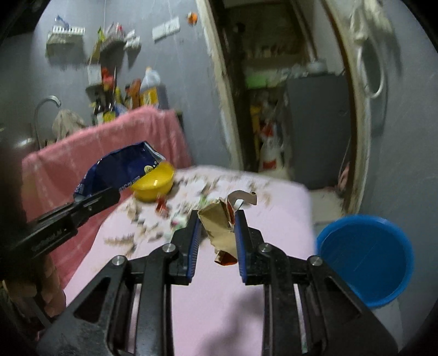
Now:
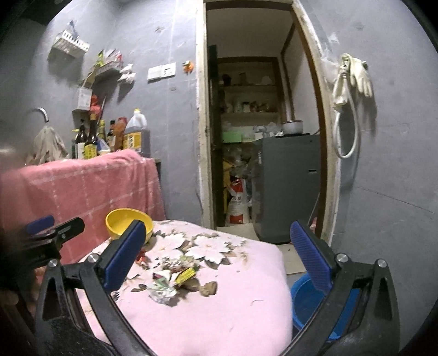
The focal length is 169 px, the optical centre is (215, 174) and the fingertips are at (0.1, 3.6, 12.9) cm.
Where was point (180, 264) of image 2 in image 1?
[199, 207]
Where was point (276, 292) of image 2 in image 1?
[297, 233]
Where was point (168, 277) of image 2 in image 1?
[184, 222]
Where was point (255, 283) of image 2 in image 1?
[276, 225]
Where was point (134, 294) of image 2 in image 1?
[150, 245]
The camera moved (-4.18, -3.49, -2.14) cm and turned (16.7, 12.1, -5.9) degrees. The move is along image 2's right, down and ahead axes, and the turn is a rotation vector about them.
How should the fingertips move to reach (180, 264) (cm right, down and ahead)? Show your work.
In image 1: (199, 207)
Lens distortion: too large to triangulate
Depth by eye ~ 32.3 cm
Right of the camera ~ -7.6 cm
Down from the camera ~ 19.5 cm
From the fingertips = (right, down, depth) - fingertips = (-7.6, 19.5, 32.3) - (0.1, 3.6, 12.9) = (-7.7, 15.9, 19.4) cm
Between the fingers? no
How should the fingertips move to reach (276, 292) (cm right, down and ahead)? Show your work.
In image 1: (297, 233)
Lens distortion: too large to triangulate
Depth by eye ~ 25.3 cm
Right of the camera ~ 12.0 cm
Down from the camera ~ 23.2 cm
From the fingertips = (right, down, depth) - fingertips = (12.0, 23.2, 25.3) - (0.1, 3.6, 12.9) = (11.9, 19.6, 12.4) cm
Between the fingers? no
